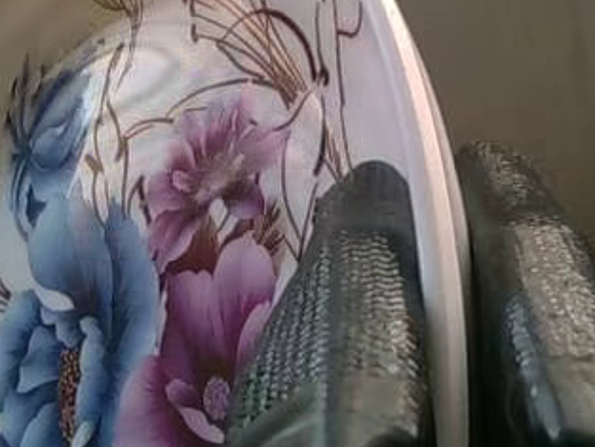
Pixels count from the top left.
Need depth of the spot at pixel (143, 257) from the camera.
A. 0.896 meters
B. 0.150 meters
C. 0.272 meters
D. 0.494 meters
B
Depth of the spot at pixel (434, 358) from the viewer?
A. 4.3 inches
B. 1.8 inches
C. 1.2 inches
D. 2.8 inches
D
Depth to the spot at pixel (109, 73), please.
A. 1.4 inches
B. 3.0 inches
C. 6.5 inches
C
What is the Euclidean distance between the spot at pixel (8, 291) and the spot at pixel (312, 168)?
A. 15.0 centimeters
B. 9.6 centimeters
B
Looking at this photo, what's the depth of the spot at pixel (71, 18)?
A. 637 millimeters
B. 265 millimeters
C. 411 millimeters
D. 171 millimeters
D
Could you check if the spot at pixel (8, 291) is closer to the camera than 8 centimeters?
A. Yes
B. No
B
